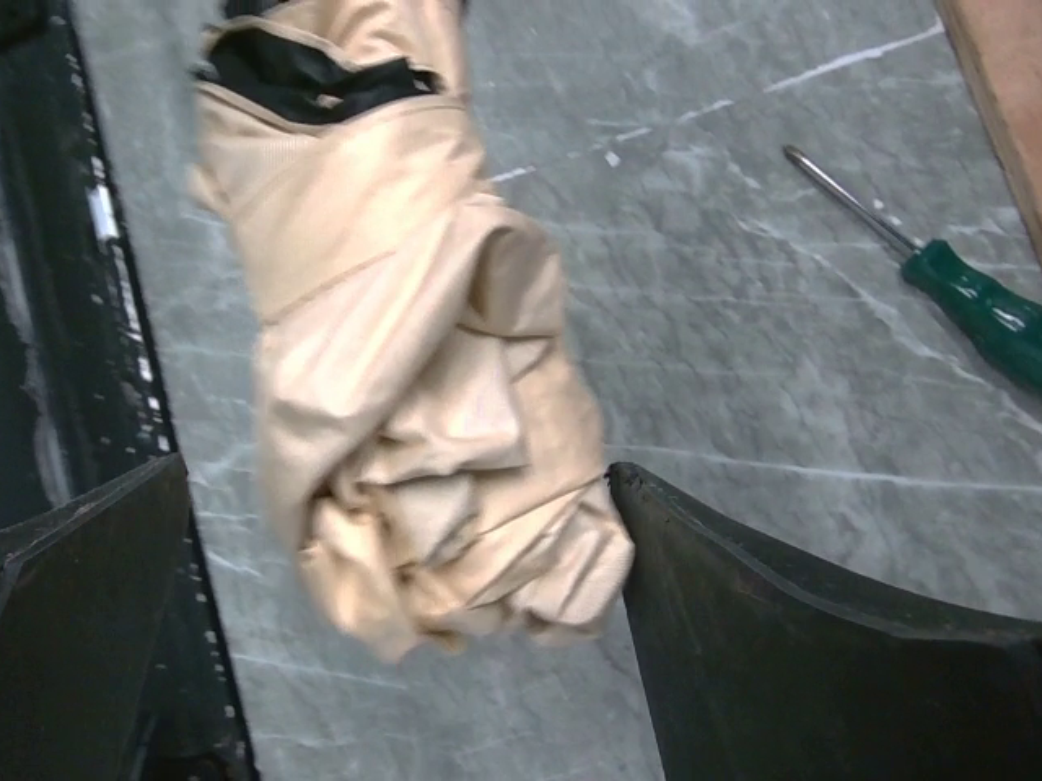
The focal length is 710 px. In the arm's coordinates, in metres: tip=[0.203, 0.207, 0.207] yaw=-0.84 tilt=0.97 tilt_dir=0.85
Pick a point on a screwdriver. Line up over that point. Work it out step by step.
Screwdriver: at (997, 322)
Going straight down, the gripper lands at: (394, 475)
Error right in the picture ≈ 0.218 m
Error up in the picture ≈ 0.059 m
Picture right, in the arm's axes = (cos(yaw), sin(yaw)) = (cos(-0.84), sin(-0.84)) = (0.667, -0.745)
Picture up, in the arm's axes = (-sin(yaw), cos(yaw)) = (0.745, 0.667)
Move = error right × picture right + error up × picture up = 0.218 × (0.667, -0.745) + 0.059 × (0.745, 0.667) = (0.189, -0.123) m
Goal = tip + move = (0.203, 0.207) + (0.189, -0.123) = (0.392, 0.084) m
Distance to move = √(0.189² + (-0.123)²) = 0.225 m
Lined up already (within 0.02 m)? 0.225 ≥ 0.02, so no
